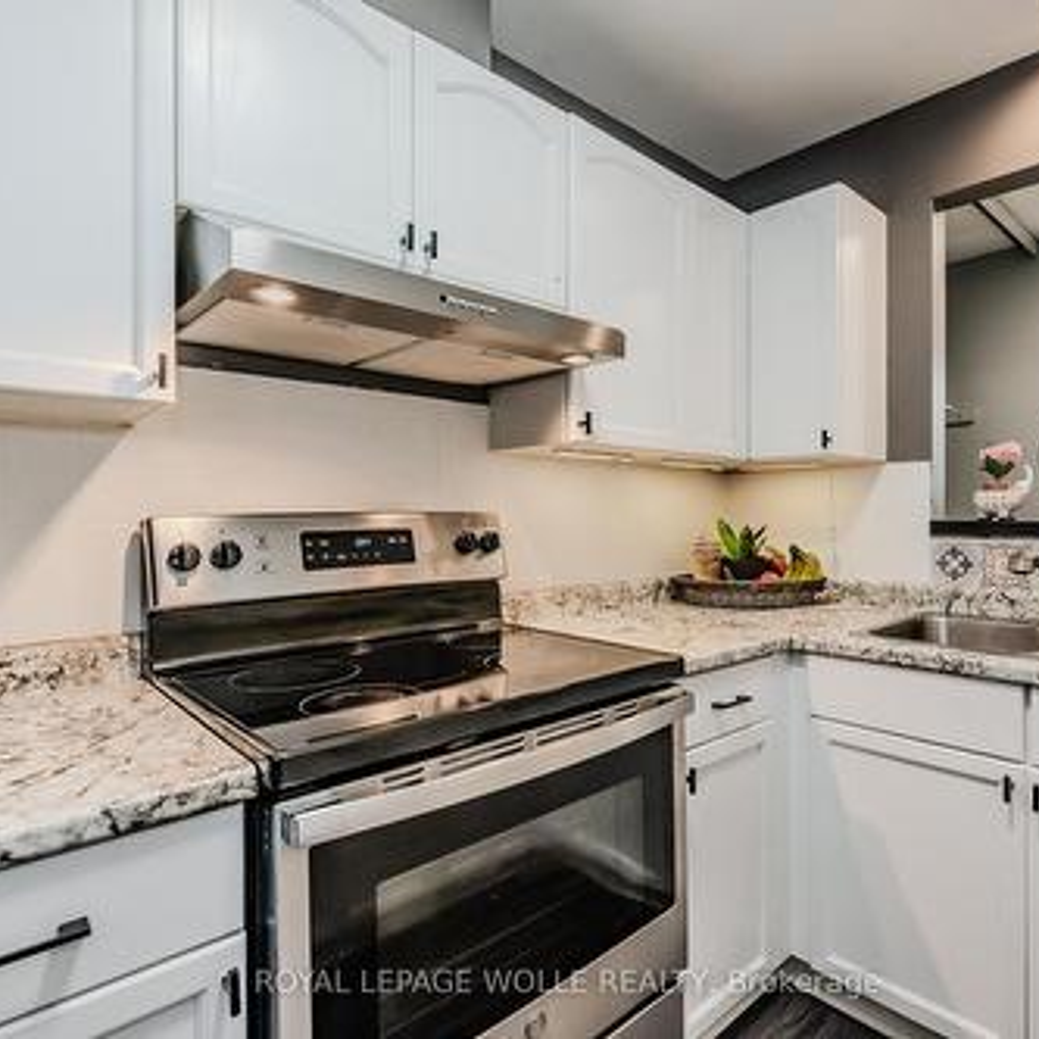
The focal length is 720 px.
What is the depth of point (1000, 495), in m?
2.01
